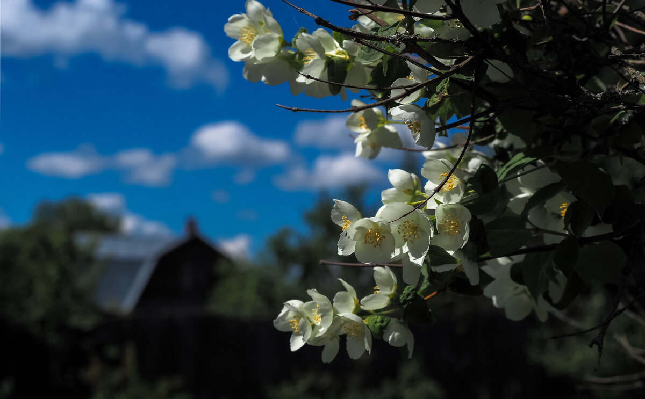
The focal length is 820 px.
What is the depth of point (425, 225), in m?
0.520
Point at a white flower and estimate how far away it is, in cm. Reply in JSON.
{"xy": [408, 230], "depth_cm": 52.4}
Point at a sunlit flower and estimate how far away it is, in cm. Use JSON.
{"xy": [344, 222], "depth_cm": 56.8}
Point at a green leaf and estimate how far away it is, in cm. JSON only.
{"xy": [587, 183], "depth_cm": 54.9}
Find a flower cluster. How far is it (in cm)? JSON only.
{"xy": [345, 319], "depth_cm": 59.3}
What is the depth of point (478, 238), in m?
0.537
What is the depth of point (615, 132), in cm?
56.5
